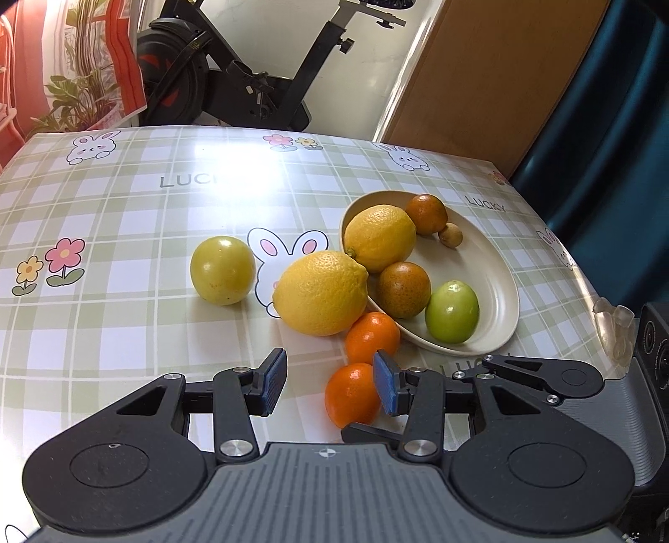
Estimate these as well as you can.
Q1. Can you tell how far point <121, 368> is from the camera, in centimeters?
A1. 16.4 centimeters

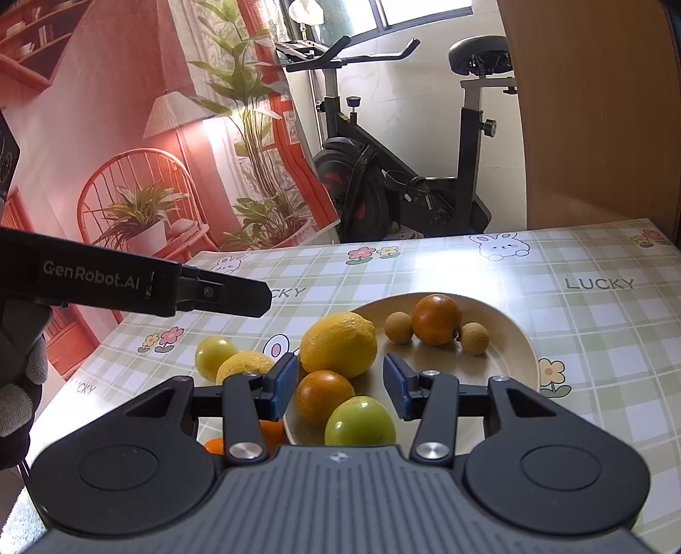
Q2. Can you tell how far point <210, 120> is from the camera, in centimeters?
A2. 90.2 centimeters

